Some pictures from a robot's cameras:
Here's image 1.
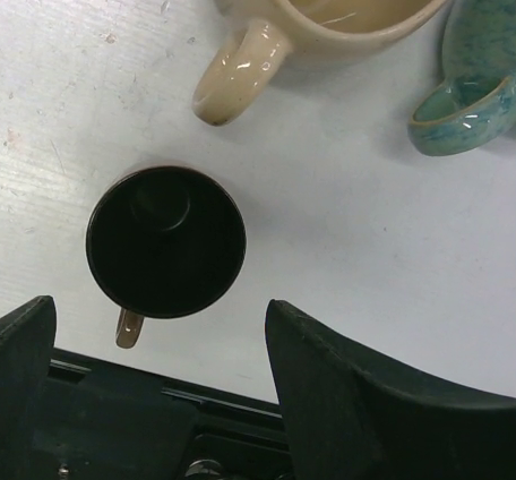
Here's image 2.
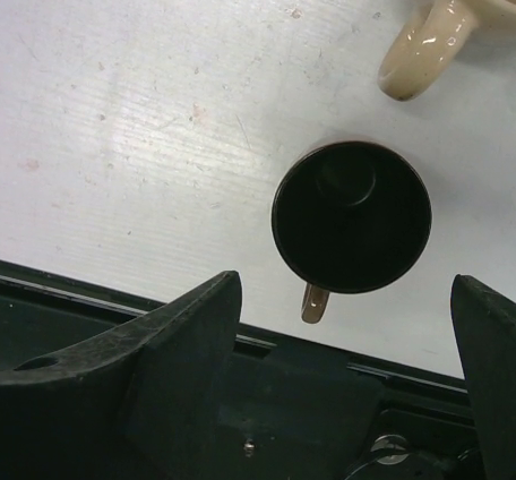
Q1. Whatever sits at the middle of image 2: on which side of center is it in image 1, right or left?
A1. left

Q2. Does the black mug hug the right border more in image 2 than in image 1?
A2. yes

